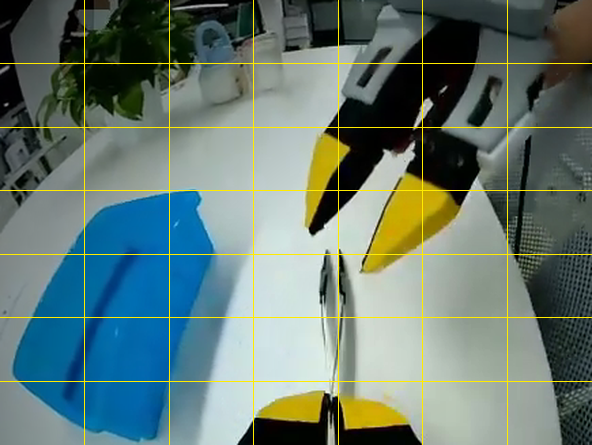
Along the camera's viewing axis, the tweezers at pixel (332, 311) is 0.16m out.
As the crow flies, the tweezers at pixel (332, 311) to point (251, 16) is 1.99m.
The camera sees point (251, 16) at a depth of 1.51m.
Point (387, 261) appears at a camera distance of 0.11m.
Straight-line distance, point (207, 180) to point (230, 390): 0.25m.
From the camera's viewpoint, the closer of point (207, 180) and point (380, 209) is point (380, 209).
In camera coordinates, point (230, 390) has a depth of 0.14m.
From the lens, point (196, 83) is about 1.02m away.
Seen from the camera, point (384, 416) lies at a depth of 0.07m.
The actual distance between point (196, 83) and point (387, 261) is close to 1.17m.
